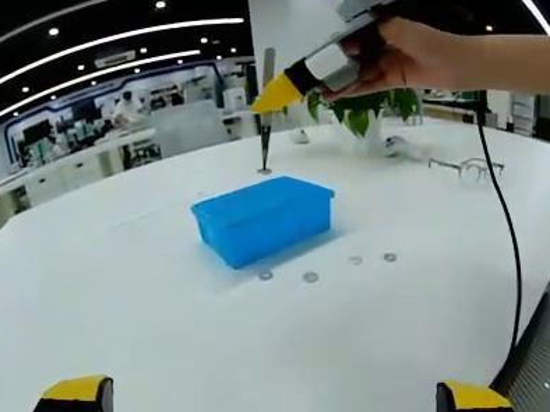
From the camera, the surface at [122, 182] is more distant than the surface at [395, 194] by 35.6 cm.
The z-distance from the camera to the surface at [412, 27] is 18.9 cm.
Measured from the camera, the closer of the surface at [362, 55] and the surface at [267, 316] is the surface at [362, 55].
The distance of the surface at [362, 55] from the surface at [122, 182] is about 85.3 cm.
